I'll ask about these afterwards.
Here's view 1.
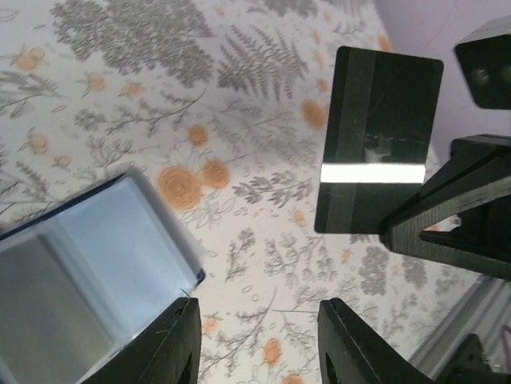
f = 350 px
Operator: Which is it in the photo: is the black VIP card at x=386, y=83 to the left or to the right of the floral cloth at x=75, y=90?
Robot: right
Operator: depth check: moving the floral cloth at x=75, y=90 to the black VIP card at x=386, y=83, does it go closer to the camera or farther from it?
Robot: closer
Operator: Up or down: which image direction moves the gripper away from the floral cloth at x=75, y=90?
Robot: down
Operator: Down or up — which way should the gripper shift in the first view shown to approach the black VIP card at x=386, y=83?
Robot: up
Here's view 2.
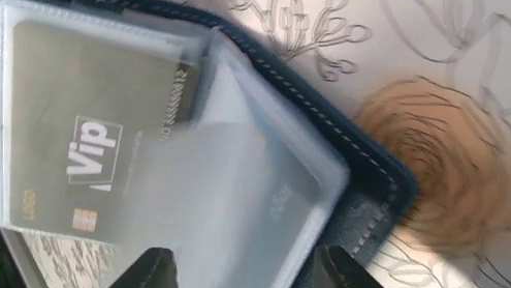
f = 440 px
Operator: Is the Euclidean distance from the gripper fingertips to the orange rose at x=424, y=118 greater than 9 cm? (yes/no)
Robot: No.
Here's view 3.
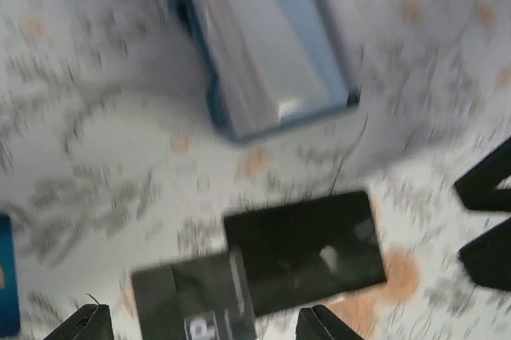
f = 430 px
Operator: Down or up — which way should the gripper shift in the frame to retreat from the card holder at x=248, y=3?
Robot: down
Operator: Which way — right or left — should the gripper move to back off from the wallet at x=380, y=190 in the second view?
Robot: left
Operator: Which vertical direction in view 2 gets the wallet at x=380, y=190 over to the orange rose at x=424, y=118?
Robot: up
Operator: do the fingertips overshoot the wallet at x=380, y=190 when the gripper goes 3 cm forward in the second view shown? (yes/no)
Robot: Yes.
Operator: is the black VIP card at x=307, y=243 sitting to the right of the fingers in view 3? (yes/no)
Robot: Yes.
